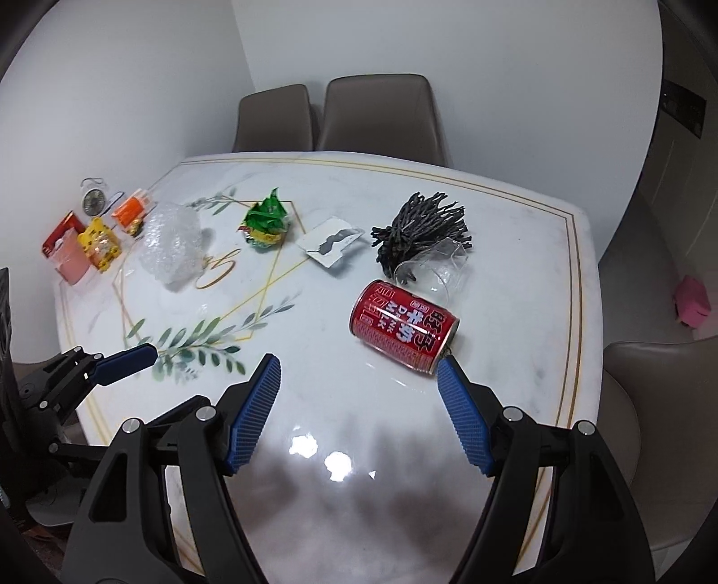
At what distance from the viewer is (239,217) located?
0.495 m

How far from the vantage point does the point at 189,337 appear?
0.330 meters

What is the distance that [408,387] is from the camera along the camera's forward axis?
10.14 inches

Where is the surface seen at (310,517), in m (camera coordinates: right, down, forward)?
(-0.043, 0.209, 0.185)

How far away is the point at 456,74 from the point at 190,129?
1071 millimetres

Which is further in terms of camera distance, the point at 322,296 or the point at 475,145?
the point at 475,145

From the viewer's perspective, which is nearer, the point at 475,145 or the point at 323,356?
the point at 323,356

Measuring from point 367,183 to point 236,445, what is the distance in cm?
50.2

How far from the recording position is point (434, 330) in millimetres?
224

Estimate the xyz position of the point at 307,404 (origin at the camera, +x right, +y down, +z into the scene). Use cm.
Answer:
(-5.1, 11.6, 26.0)

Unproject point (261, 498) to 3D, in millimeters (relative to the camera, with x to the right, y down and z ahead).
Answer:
(-93, 203, 198)

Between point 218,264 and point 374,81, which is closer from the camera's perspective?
point 218,264

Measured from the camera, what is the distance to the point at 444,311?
0.237 m

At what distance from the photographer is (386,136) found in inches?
34.80

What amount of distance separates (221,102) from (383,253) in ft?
4.045

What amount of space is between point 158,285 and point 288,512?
0.436 meters

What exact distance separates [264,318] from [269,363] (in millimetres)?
244

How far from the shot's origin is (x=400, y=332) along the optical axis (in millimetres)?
233

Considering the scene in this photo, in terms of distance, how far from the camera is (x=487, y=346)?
0.270 meters

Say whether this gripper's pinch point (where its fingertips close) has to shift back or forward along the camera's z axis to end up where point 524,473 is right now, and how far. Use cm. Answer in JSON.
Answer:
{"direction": "back", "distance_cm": 8.0}

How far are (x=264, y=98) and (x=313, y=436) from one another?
1222 millimetres

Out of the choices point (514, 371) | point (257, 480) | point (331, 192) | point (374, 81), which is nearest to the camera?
point (257, 480)

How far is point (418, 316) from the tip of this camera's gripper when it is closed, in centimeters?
11.6

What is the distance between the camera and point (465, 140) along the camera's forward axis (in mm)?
867

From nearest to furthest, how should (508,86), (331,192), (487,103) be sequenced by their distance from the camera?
1. (331,192)
2. (508,86)
3. (487,103)

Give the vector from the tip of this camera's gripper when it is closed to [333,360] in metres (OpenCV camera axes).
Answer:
(-0.027, 0.039, 0.159)

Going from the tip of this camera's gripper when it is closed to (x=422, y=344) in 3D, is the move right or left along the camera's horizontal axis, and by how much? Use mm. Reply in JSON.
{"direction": "right", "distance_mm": 53}
